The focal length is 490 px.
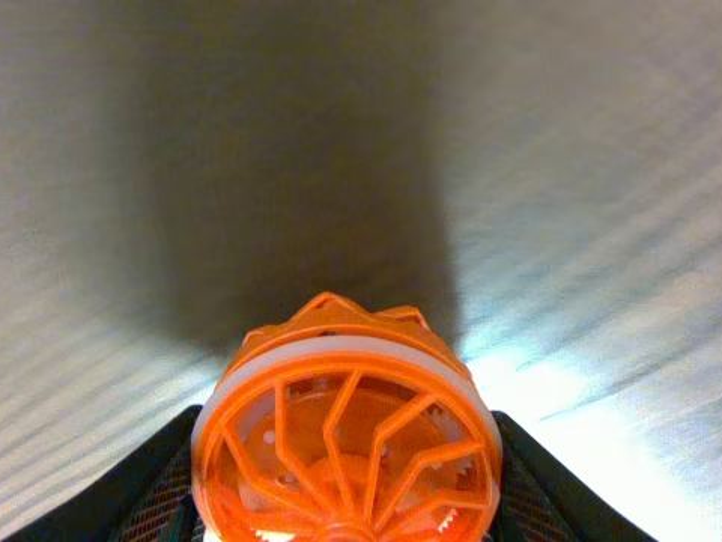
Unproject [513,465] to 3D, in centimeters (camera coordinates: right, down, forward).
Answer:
(2.2, 2.8, 7.0)

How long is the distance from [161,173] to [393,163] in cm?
4.7

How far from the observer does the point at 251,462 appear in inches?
2.86

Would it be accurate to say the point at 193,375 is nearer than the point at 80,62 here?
No

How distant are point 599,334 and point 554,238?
0.026 m

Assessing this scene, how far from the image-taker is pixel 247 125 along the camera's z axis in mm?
95

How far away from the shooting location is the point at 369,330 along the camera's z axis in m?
0.076

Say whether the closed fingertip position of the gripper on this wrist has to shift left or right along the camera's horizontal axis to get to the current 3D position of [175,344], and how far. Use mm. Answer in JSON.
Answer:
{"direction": "left", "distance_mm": 39}

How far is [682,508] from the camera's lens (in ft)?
0.414

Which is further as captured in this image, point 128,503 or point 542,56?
point 542,56

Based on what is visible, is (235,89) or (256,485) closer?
(256,485)

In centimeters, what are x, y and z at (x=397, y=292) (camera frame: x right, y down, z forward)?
(0.8, 0.5, 10.6)

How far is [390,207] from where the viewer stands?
0.329ft

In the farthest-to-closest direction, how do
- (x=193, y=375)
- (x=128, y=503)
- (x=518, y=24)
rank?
1. (x=193, y=375)
2. (x=518, y=24)
3. (x=128, y=503)

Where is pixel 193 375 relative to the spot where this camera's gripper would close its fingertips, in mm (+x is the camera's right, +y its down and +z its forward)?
(-35, -10, 18)

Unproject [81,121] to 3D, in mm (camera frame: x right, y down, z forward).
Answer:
(-55, -30, 94)

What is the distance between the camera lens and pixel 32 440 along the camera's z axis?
11.8 centimetres

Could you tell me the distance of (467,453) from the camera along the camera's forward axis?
74 mm

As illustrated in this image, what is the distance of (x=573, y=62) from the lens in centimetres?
9.2

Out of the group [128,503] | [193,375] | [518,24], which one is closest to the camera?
[128,503]

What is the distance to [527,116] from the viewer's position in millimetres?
95

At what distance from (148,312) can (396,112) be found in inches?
2.70

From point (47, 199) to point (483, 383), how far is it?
0.339ft

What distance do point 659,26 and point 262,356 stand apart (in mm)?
91

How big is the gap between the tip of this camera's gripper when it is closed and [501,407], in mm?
42

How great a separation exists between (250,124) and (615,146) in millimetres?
72

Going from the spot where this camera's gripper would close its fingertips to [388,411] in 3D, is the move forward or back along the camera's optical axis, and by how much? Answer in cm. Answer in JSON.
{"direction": "back", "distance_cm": 2.2}
